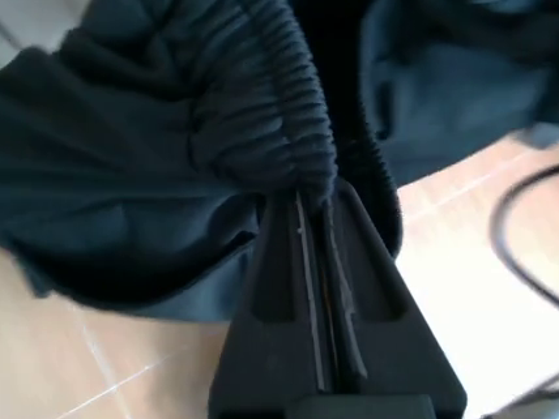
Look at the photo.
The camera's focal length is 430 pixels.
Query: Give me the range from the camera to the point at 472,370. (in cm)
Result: 134.0 centimetres
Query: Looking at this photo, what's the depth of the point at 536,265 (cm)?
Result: 143.0 centimetres
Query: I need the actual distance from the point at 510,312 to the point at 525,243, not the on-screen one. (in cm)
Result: 24.2 centimetres
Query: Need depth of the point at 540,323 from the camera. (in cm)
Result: 139.8 centimetres
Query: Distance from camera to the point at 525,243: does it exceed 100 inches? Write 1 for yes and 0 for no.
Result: 0
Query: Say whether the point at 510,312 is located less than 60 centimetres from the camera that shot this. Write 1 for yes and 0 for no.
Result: 0
